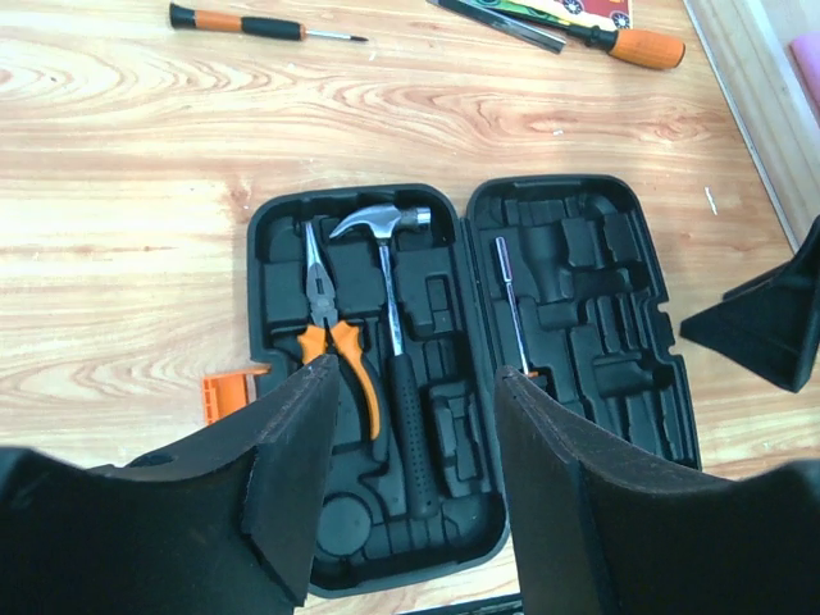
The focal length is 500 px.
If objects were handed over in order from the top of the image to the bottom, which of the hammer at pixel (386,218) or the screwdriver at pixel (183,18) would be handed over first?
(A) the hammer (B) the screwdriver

B

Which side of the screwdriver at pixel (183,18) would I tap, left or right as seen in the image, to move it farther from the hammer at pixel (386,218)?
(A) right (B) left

A

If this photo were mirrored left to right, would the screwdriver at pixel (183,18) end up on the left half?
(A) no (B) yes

A

